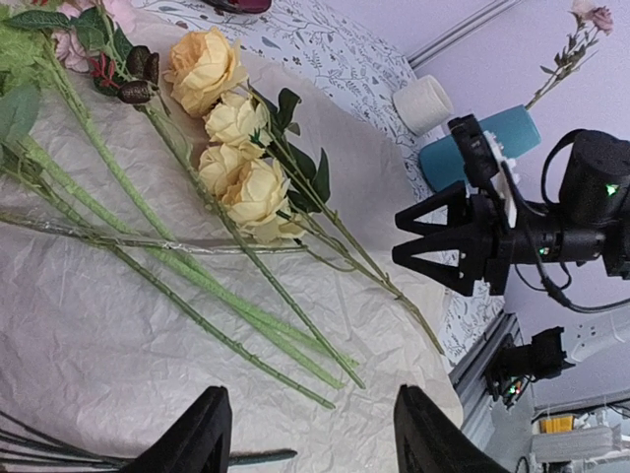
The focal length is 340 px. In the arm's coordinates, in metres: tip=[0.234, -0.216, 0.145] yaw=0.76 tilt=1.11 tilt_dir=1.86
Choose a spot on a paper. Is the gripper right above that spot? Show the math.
Paper: at (105, 364)
Going straight down, the gripper lands at: (168, 387)
Error right in the image ≈ -0.041 m
Error up in the image ≈ 0.007 m
Image right, in the arm's axes = (cos(yaw), sin(yaw)) = (cos(0.76), sin(0.76)) = (0.725, 0.689)
Image up, in the arm's axes = (-sin(yaw), cos(yaw)) = (-0.689, 0.725)
Move = error right × image right + error up × image up = -0.041 × (0.725, 0.689) + 0.007 × (-0.689, 0.725) = (-0.035, -0.023) m
Goal = tip + move = (0.234, -0.216) + (-0.035, -0.023) = (0.199, -0.239) m
Length of the move = √((-0.035)² + (-0.023)²) = 0.042 m
Lined up (within 0.02 m)? 0.042 ≥ 0.02, so no
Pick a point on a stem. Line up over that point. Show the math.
Stem: at (150, 112)
Going straight down, the gripper lands at: (168, 387)
Error right in the image ≈ -0.059 m
Error up in the image ≈ 0.175 m
Image right, in the arm's axes = (cos(yaw), sin(yaw)) = (cos(0.76), sin(0.76)) = (0.725, 0.689)
Image up, in the arm's axes = (-sin(yaw), cos(yaw)) = (-0.689, 0.725)
Move = error right × image right + error up × image up = -0.059 × (0.725, 0.689) + 0.175 × (-0.689, 0.725) = (-0.163, 0.086) m
Goal = tip + move = (0.234, -0.216) + (-0.163, 0.086) = (0.071, -0.130) m
Length of the move = √((-0.163)² + 0.086²) = 0.184 m
Lined up before the move (within 0.02 m)? 0.184 ≥ 0.02, so no
